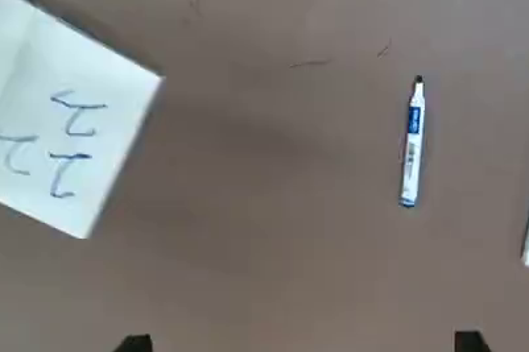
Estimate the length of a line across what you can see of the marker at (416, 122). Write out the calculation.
Actual size ≈ 13.5 cm
Opposite edges: (407, 207), (421, 77)
Size in pixels = sqrt((421 - 407)^2 + (207 - 77)^2) = 131 px
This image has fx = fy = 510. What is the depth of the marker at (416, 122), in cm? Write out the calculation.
Depth = focal length * actual size / size in pixels = 510 * 13.5 / 131 = 52.6 cm
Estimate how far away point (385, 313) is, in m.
0.582
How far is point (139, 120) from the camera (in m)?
0.535
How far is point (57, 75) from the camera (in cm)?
52.2
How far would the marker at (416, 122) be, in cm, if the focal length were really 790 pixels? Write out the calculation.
Depth = focal length * actual size / size in pixels = 790 * 13.5 / 131 = 81.4 cm
